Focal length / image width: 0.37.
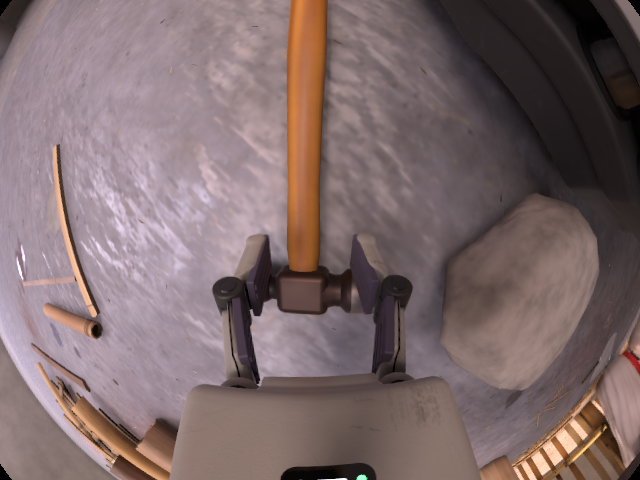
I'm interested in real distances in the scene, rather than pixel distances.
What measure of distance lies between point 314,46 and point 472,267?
0.179m

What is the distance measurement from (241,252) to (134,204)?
122 mm

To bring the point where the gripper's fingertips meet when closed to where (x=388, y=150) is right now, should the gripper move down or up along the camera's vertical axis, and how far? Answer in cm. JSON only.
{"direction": "up", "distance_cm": 7.8}

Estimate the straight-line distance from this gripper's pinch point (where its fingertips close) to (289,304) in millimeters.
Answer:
38

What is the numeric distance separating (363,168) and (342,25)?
0.128 meters

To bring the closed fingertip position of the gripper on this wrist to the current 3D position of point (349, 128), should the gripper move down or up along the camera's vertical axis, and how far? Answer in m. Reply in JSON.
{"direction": "up", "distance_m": 0.093}

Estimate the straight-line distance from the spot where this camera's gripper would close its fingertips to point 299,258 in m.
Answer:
0.018

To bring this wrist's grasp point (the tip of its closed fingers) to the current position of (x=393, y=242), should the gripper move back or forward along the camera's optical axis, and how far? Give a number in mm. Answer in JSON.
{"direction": "forward", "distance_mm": 34}

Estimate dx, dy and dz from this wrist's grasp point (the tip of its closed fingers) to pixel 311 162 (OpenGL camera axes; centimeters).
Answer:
(0.0, 6.2, -0.5)

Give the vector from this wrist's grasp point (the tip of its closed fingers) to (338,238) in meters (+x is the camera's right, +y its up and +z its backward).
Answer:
(0.018, 0.014, -0.035)

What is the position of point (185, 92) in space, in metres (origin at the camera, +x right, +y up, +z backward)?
(-0.115, 0.127, -0.151)

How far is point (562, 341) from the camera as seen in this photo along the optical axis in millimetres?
95

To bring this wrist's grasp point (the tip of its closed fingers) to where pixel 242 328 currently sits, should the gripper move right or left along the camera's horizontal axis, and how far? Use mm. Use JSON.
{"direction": "left", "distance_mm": 24}

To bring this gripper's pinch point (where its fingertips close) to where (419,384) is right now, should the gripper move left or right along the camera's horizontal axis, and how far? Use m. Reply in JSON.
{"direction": "right", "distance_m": 0.030}

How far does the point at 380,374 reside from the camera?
0.237 ft

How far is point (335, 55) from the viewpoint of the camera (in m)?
0.143

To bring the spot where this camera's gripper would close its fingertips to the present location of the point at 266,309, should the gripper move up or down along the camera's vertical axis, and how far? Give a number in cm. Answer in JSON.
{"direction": "down", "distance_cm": 4.4}

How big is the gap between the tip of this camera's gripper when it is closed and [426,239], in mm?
94

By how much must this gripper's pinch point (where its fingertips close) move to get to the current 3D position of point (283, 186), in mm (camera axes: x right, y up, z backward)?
(-21, 52, -30)

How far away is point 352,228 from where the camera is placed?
16.9 cm
